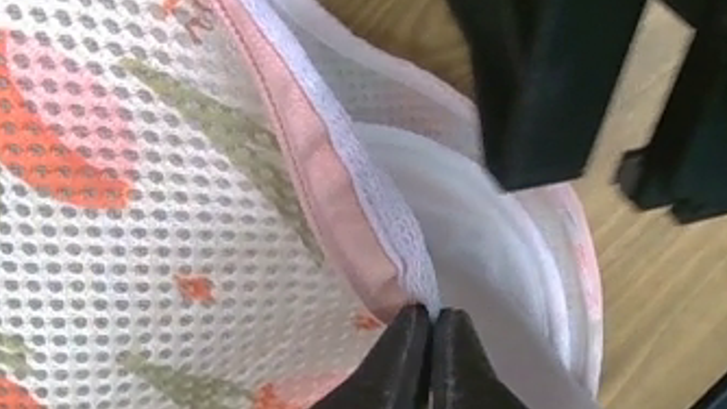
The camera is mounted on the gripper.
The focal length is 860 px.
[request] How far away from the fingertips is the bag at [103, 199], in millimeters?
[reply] 84
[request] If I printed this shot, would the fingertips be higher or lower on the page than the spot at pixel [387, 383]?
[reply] higher
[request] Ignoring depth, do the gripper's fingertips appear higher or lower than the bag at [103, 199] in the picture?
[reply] lower
